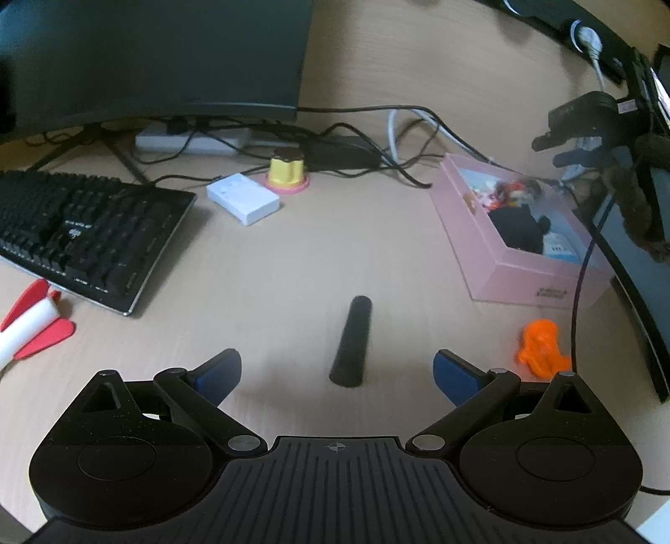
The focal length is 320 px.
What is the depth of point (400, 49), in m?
0.356
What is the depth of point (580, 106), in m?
0.193
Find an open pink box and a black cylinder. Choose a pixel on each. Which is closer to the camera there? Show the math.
Open pink box: at (519, 276), depth ≈ 26.4 cm
Black cylinder: at (353, 342), depth ≈ 22.4 cm
Comparison: 22.4 < 26.4
Answer: black cylinder
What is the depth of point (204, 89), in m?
0.288
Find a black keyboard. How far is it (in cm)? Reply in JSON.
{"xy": [80, 234], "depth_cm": 22.8}
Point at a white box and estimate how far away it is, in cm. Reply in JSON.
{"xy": [244, 198], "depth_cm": 31.9}
